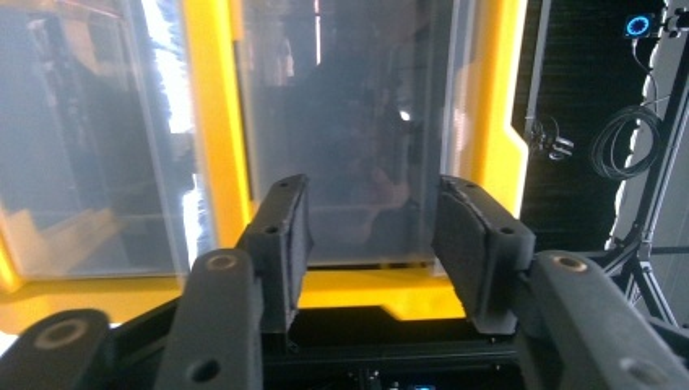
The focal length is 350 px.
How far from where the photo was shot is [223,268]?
7.0 centimetres

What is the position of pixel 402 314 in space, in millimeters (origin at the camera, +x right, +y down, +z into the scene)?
(24, 47, 141)

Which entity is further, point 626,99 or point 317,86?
point 626,99

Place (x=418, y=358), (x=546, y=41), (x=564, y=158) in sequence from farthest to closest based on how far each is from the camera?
(x=564, y=158) > (x=546, y=41) > (x=418, y=358)

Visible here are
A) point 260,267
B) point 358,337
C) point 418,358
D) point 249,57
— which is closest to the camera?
point 260,267

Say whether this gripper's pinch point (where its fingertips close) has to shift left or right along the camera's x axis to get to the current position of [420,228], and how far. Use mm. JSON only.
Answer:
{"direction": "right", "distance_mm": 22}

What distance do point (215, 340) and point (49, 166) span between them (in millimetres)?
119

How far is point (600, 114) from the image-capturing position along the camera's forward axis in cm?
194.9

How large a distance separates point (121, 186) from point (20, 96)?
0.042 meters

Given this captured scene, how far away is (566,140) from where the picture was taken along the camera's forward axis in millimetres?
1913

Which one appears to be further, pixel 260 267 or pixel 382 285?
pixel 382 285

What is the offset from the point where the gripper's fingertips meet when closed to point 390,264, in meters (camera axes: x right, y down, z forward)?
(0.011, 0.020, 0.035)

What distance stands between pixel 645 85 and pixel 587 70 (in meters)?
0.322

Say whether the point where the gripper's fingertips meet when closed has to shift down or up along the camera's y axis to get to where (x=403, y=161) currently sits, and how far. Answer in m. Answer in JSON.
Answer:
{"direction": "up", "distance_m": 0.021}

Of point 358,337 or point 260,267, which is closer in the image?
point 260,267

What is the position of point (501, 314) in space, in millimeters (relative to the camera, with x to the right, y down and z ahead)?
(35, 26, 78)

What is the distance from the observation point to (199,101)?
0.117m

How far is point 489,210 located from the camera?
0.085 metres

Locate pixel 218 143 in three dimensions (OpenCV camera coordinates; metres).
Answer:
(-0.043, -0.018, 0.122)

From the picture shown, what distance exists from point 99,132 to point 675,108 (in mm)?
1521

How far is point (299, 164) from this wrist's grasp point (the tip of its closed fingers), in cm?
3.9

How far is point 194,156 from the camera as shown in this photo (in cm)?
12.2

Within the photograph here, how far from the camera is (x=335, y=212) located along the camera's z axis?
0.141 m

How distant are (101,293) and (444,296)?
135mm

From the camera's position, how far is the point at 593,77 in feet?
6.241

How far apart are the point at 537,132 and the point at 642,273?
3.099 feet

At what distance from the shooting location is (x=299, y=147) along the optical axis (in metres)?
0.132
